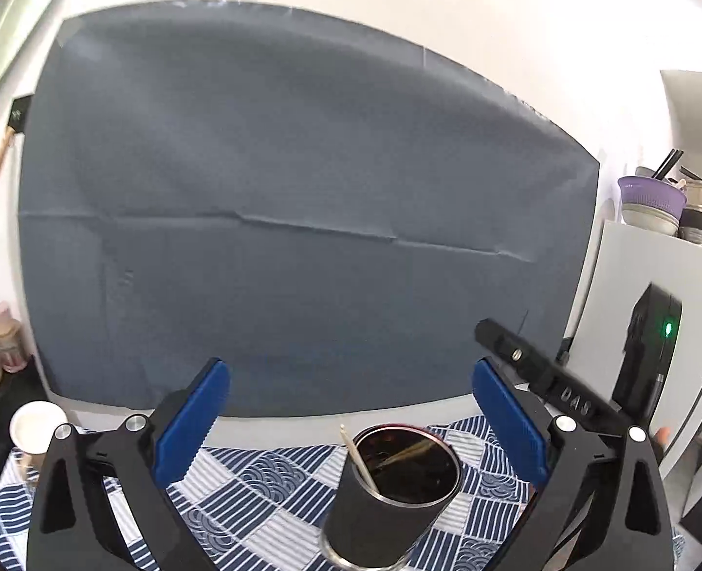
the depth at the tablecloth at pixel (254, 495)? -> 295 millimetres.
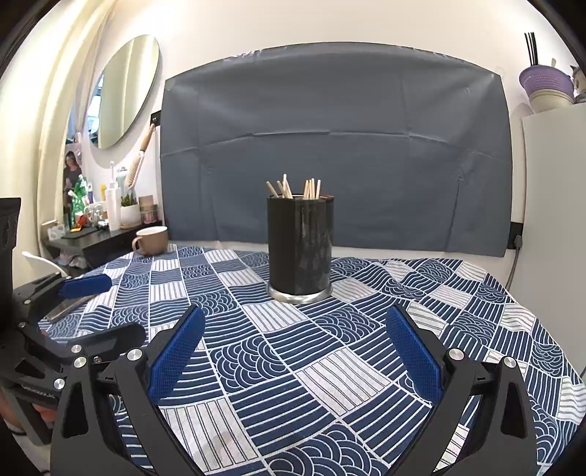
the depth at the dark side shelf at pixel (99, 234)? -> 536 millimetres.
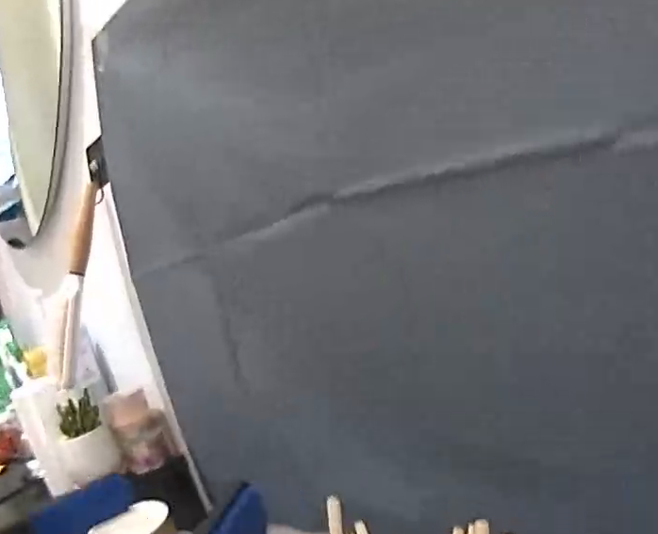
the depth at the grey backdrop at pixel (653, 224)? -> 253 millimetres.
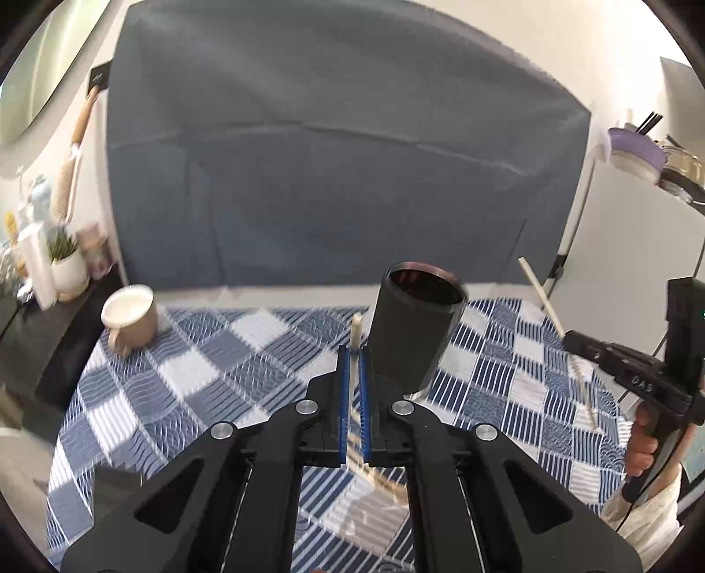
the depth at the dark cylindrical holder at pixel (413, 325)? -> 285 millimetres.
